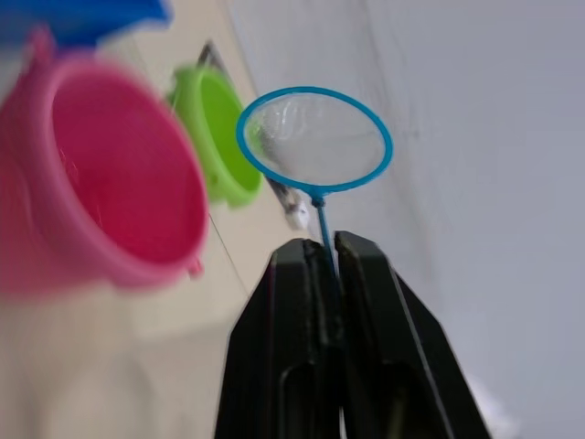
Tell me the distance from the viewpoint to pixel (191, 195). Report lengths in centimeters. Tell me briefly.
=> Close to 21.2 centimetres.
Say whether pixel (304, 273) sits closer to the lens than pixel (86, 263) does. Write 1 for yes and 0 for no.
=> 1
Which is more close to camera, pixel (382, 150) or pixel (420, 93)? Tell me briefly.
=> Pixel (382, 150) is the nearer one.
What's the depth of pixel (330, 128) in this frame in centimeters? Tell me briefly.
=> About 18.0 centimetres.
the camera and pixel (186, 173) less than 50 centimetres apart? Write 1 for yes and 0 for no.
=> 1
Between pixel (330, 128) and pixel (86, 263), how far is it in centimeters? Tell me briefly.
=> Around 12.6 centimetres.
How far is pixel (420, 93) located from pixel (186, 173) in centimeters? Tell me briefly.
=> It comes to 57.4 centimetres.
